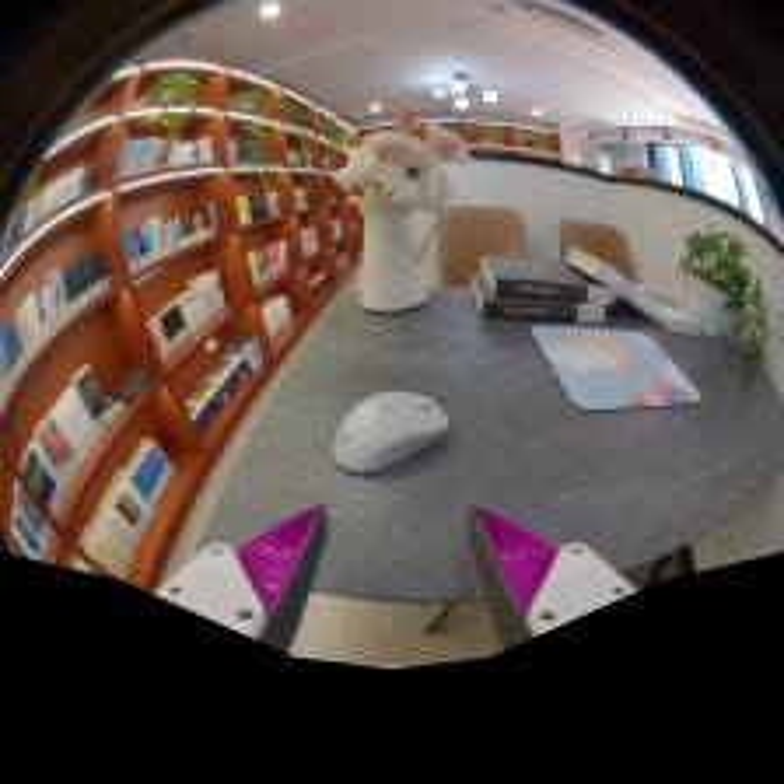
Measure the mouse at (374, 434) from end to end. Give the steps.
True size: about 10.4 cm
Edges: (333, 455), (436, 403)
Size in pixels = sqrt((436 - 333)^2 + (455 - 403)^2) = 115 px
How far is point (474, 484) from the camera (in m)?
0.236
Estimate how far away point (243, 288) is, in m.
1.577
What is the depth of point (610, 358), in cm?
35.5
